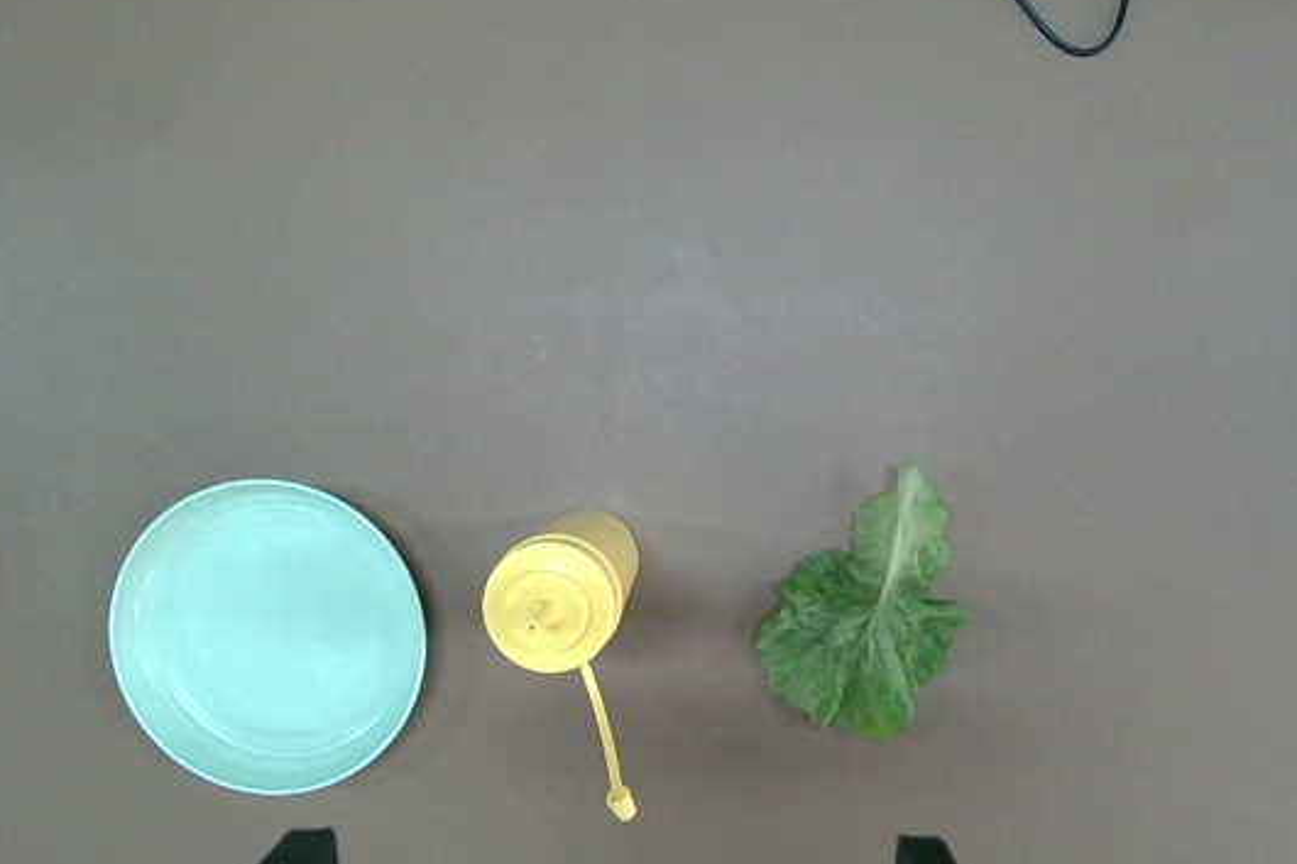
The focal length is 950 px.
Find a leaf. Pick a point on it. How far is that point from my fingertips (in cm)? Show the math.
Where the fingertips would meet: at (626, 860), depth ≈ 16.4 cm
Leaf: at (855, 640), depth ≈ 58.0 cm
Forward = object depth − fingertip depth = 58.0 − 16.4 = 41.6 cm
Right of the fingertips ≈ 11.3 cm
Down from the fingertips ≈ 1.6 cm
Total distance = √(forward² + right² + down²) = √(41.6² + 11.3² + 1.6²) = 43.1 cm
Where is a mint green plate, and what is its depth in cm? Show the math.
Pixel: (267, 632)
Edges: (154, 523), (381, 749)
Apparent size = √((381 − 154)² + (749 − 523)²) = 320 px
Actual size ≈ 19.9 cm
Distance from the camera = focal length × actual size ÷ apparent size = 950 × 19.9 ÷ 320 = 59.1 cm
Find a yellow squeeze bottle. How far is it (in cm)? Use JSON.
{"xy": [554, 595], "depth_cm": 42.5}
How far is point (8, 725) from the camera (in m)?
0.617
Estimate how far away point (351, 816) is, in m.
0.616
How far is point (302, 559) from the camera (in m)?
0.593
